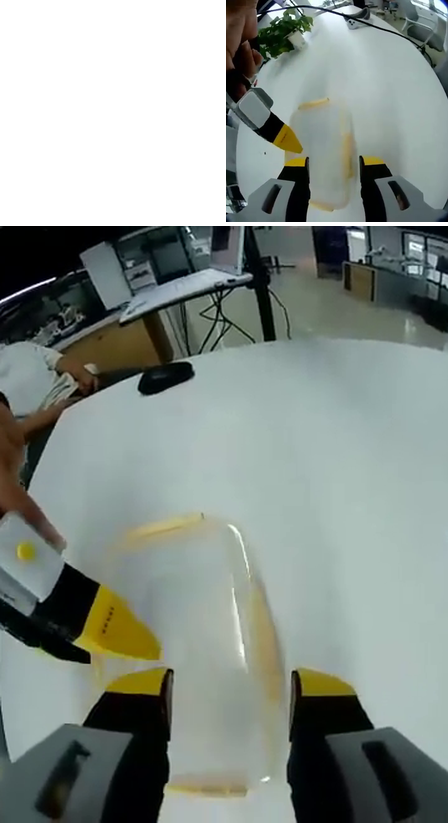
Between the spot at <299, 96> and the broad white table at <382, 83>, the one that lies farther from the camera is the spot at <299, 96>.
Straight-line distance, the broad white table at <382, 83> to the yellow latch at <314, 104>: 18.4 cm.
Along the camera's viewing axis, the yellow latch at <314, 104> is 26.0 cm out.
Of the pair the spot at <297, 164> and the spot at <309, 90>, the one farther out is the spot at <309, 90>.
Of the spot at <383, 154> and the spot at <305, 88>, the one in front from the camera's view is the spot at <383, 154>.
